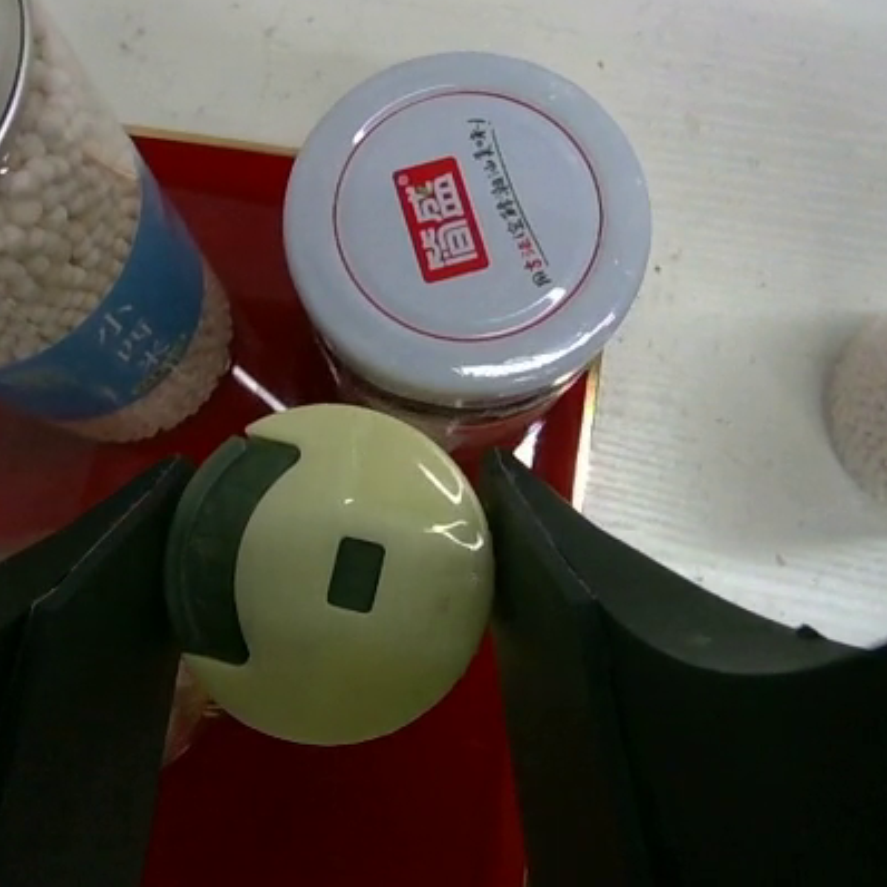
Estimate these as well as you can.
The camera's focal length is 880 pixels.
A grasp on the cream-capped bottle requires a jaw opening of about 5 cm.
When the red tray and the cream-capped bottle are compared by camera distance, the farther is the red tray.
